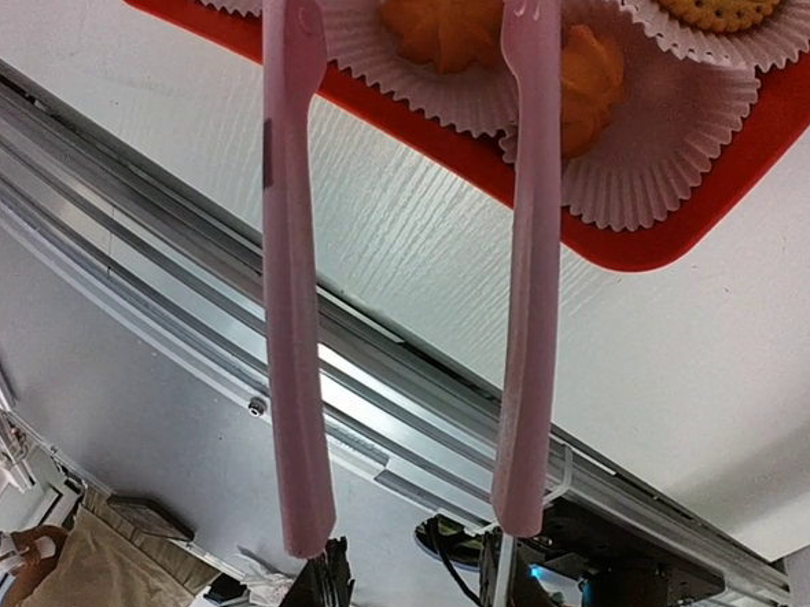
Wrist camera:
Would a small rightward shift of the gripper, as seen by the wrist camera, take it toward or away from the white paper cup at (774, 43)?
toward

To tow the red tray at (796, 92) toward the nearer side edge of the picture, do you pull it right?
yes

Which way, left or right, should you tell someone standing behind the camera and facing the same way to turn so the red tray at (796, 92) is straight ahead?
right

